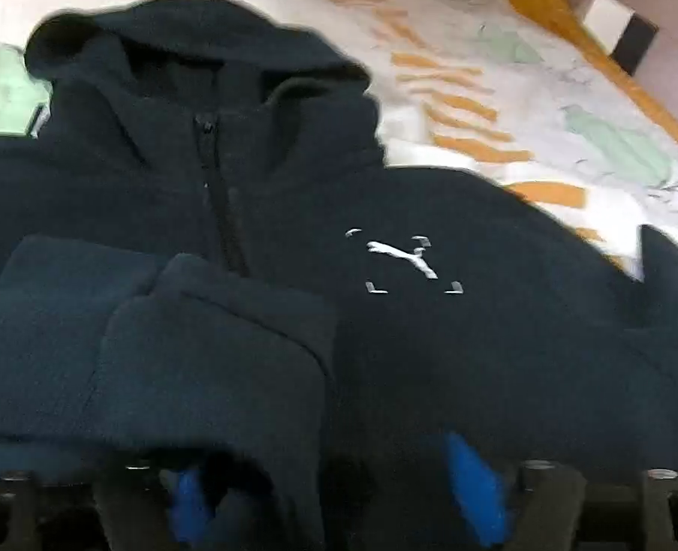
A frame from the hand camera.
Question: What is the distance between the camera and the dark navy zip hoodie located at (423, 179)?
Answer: 0.284 m

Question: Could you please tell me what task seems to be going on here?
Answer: Folding a garment

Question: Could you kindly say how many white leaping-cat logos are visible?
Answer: Just one

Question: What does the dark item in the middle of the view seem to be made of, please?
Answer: It seems to be made of soft fabric, perhaps fleece or cotton.

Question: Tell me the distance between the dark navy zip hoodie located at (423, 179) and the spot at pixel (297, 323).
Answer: 0.160 m

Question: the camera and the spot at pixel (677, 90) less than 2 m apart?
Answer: yep

